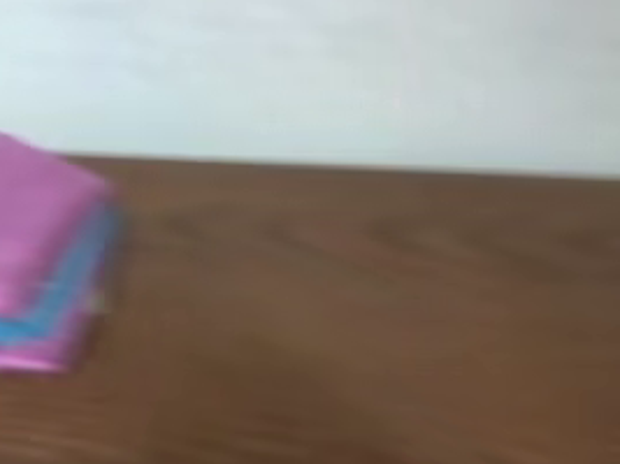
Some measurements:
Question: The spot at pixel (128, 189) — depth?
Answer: about 747mm

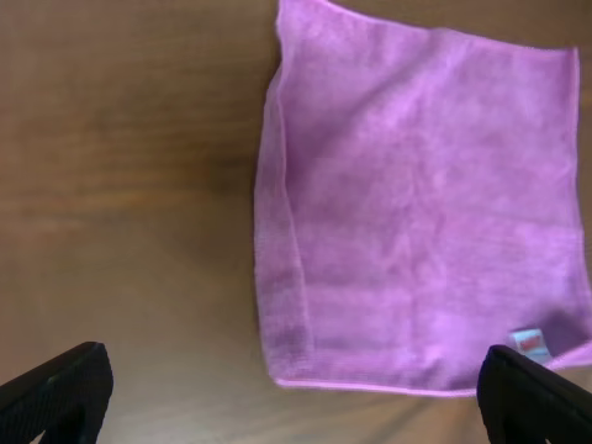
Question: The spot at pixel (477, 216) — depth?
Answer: about 323mm

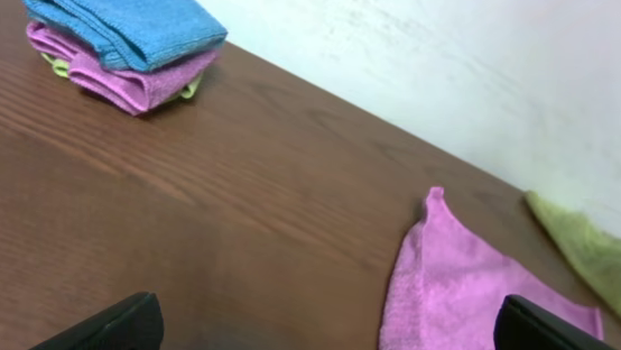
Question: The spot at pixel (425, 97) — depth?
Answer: about 628mm

